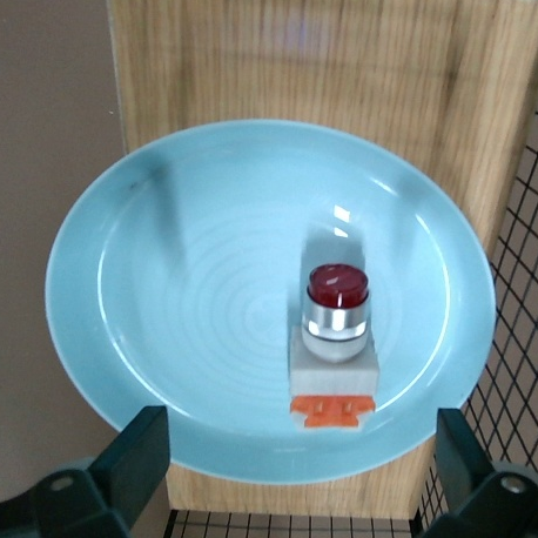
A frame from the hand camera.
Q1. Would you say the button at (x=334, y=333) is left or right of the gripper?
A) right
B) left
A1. A

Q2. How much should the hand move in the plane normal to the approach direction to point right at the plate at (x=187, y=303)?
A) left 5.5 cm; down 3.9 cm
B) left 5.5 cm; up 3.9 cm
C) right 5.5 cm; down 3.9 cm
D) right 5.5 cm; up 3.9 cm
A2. B

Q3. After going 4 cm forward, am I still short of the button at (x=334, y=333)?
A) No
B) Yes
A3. A

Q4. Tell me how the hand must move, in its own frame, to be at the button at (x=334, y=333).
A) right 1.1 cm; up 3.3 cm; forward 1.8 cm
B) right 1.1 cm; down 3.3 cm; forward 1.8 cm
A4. A

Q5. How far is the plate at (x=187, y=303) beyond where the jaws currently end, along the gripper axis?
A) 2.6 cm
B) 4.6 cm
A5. B

